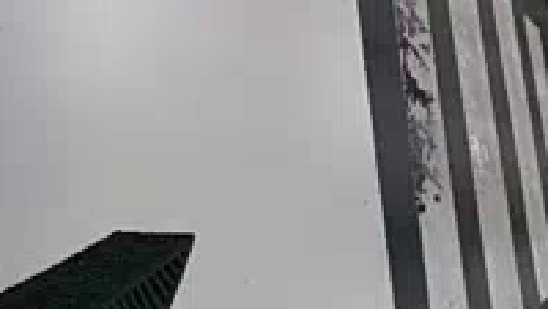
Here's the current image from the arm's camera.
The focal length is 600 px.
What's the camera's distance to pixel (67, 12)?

about 358 mm

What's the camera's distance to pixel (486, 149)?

about 3253 mm

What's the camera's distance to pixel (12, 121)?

about 327 mm

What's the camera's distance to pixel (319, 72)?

about 551 mm

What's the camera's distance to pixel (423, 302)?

about 2331 mm

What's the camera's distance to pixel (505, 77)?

about 3854 mm

